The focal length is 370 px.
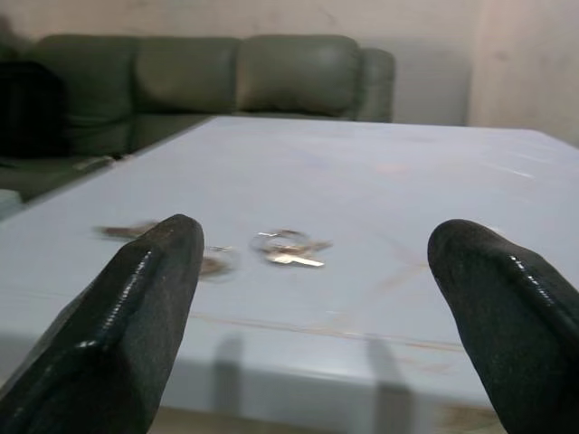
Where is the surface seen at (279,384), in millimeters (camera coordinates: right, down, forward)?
(-6, 85, 182)

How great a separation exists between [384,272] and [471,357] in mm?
198

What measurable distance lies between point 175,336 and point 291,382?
0.120 meters

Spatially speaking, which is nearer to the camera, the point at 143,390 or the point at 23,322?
the point at 143,390

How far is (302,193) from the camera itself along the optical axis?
43.3 centimetres

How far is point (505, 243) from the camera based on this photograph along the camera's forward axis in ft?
0.258

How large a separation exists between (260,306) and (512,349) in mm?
183

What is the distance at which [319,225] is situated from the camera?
0.350 m

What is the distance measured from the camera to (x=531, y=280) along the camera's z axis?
0.218 feet

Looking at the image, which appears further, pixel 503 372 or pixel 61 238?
pixel 61 238

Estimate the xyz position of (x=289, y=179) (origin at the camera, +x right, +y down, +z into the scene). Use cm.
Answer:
(-0.2, -4.3, 48.1)

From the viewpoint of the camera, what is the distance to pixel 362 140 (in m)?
0.789

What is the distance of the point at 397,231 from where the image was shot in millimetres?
346

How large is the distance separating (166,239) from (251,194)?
35.1cm

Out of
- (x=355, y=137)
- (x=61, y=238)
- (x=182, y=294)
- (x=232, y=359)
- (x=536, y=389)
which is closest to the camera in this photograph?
(x=536, y=389)

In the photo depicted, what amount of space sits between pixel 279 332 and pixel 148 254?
0.524ft

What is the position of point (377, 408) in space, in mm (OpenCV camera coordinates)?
(41, 93, 175)

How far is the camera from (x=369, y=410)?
175mm

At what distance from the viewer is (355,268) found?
281 millimetres

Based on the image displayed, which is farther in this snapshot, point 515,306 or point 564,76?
point 564,76

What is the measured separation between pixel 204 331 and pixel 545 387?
0.184 m

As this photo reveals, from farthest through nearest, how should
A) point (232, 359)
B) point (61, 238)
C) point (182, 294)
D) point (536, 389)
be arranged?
point (61, 238) → point (232, 359) → point (182, 294) → point (536, 389)

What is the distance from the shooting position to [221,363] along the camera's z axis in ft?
0.623
